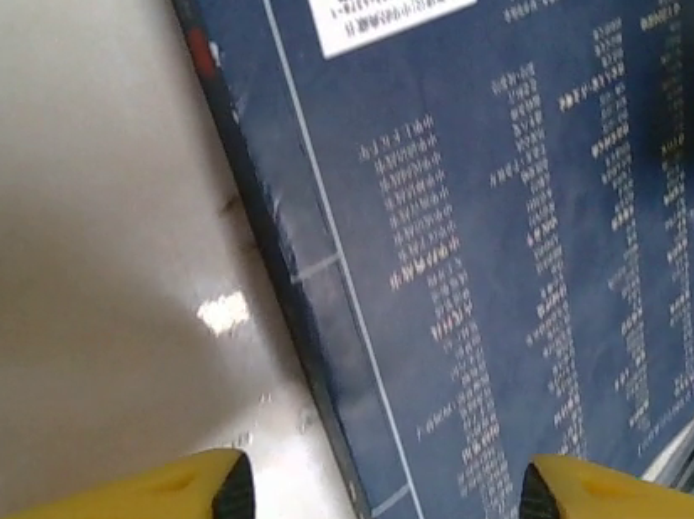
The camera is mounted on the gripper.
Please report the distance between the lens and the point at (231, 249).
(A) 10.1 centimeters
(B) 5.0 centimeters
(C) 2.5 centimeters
A
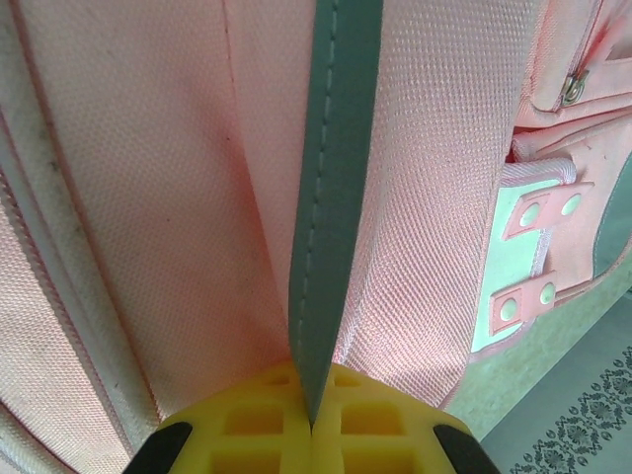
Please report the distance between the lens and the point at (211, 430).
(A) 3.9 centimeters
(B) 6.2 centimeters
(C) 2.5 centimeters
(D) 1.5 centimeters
B
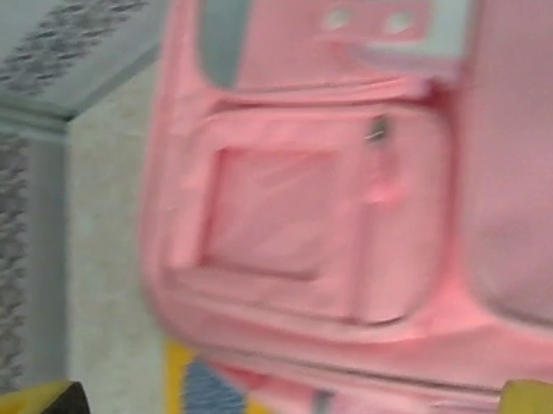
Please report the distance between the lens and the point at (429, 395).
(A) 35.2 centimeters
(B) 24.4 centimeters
B
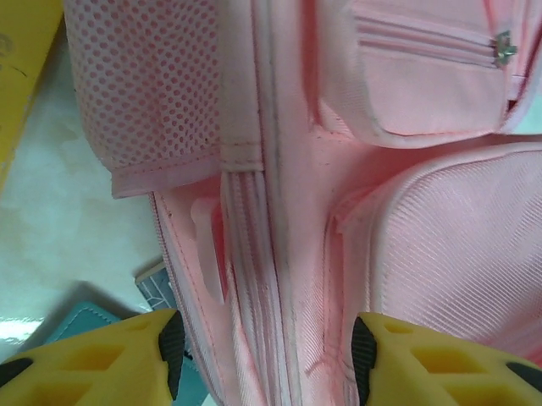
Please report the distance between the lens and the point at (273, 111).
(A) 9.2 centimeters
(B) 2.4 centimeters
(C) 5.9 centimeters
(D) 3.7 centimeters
A
